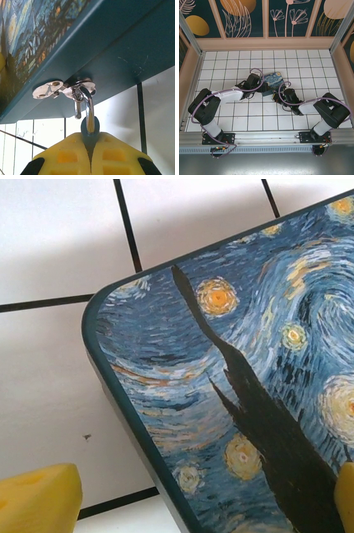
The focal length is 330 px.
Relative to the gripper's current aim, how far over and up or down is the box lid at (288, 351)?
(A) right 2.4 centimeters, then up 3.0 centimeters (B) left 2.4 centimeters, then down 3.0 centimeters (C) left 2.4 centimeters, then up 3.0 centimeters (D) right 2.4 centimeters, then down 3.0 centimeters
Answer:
(A) right 2.4 centimeters, then up 3.0 centimeters
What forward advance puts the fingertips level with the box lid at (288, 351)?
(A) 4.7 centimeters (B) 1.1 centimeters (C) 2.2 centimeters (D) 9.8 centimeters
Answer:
(C) 2.2 centimeters
